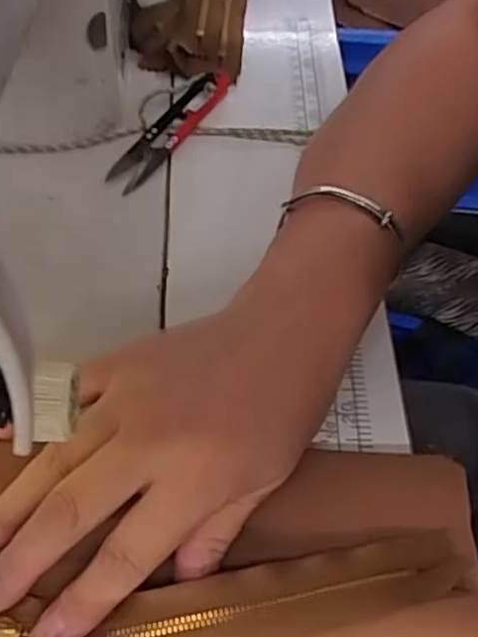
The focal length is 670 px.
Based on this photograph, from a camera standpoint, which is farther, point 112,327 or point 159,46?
point 159,46

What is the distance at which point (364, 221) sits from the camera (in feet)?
0.979

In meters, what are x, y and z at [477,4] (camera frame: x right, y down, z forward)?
(0.121, -0.160, 0.353)

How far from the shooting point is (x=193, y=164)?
39.3cm

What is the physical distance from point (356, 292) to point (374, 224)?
3.5 centimetres

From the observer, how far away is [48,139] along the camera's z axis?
1.237 feet

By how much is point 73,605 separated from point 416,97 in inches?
11.07

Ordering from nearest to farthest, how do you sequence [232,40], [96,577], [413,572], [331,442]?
[96,577], [413,572], [331,442], [232,40]

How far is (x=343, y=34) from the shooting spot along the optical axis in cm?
56.5

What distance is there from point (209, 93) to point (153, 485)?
0.265 metres

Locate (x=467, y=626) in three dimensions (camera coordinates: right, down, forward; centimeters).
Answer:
(8.2, 11.2, 24.6)

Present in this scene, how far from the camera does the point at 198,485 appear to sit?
0.230 meters

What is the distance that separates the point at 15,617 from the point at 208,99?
1.003 ft

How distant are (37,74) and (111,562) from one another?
9.66 inches

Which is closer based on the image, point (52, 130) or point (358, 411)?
point (358, 411)

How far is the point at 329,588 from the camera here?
251 millimetres

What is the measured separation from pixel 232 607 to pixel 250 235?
220 millimetres

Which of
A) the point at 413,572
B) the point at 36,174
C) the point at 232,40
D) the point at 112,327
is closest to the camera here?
the point at 413,572

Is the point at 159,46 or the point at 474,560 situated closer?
the point at 474,560

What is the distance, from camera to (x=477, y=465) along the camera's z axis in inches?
18.15

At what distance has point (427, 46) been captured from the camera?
0.356 meters

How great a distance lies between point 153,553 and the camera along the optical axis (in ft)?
0.765

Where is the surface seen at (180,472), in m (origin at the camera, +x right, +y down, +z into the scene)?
(-0.020, 0.054, 0.231)
